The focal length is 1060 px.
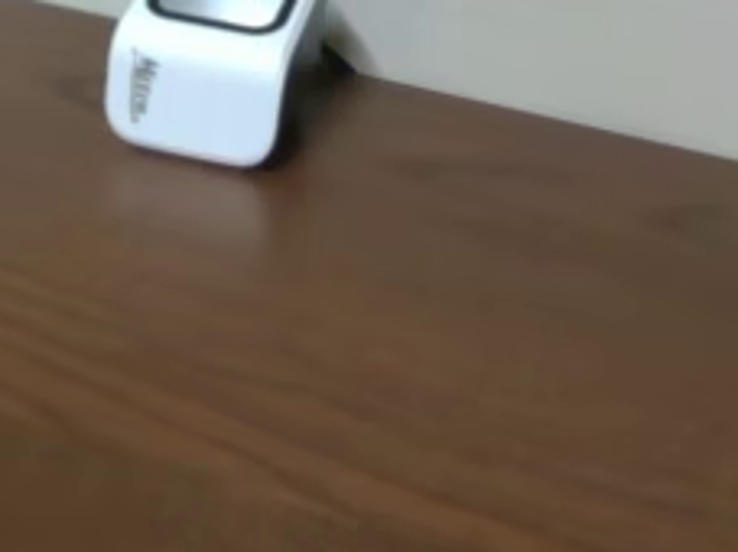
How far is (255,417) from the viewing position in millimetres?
371

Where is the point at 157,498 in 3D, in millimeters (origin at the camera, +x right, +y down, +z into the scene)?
(-66, 69, 334)

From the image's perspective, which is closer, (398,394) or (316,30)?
(398,394)

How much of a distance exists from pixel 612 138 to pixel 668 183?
56 millimetres

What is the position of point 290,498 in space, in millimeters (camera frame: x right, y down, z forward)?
(-25, 71, 341)

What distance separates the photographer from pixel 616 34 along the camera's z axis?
583mm

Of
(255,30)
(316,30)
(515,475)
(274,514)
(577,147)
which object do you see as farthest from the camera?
(577,147)

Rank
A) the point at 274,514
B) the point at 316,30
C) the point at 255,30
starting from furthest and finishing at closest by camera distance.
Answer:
the point at 316,30
the point at 255,30
the point at 274,514

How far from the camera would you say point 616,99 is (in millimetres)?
602

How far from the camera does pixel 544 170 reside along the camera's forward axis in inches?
21.94

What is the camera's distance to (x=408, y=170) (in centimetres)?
53.8

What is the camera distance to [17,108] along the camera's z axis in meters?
0.539

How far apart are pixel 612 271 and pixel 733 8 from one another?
18.0 centimetres

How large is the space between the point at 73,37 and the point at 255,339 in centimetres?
30.8

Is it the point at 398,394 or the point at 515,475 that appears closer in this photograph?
the point at 515,475

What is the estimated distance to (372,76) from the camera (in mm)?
638

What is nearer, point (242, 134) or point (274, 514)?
point (274, 514)

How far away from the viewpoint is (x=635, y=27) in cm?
57.8

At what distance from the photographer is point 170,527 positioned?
324 mm

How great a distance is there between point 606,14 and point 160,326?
0.319 m

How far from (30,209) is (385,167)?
177 millimetres

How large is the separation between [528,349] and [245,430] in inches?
4.89

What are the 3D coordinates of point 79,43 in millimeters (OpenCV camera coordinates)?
(-174, -140, 622)
